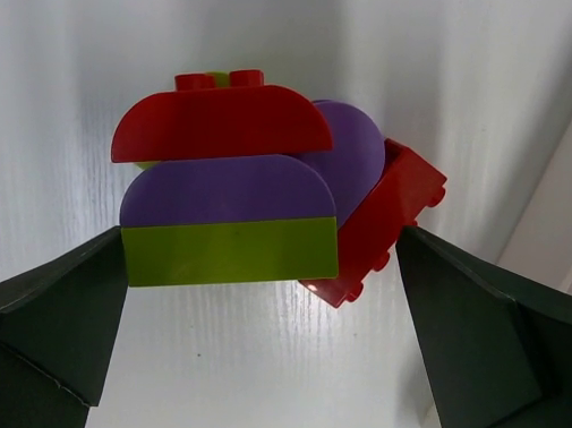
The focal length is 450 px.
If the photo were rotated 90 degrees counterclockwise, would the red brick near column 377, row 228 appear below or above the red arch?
above

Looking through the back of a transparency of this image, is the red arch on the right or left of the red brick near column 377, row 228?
right

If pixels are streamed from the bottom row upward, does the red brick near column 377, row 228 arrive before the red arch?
yes

